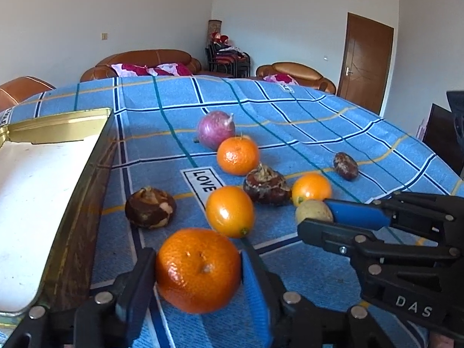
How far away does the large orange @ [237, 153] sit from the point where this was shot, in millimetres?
From the viewpoint of this photo, the large orange @ [237, 153] is 230 mm away.

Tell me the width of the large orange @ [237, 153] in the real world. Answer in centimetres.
Side to side, the width of the large orange @ [237, 153] is about 4.5 cm.

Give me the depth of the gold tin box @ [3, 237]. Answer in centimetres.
In camera coordinates, the gold tin box @ [3, 237] has a depth of 14.4 cm.

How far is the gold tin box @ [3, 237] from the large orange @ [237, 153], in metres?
Measured point to point, the gold tin box @ [3, 237] and the large orange @ [237, 153] are 0.237 m apart.

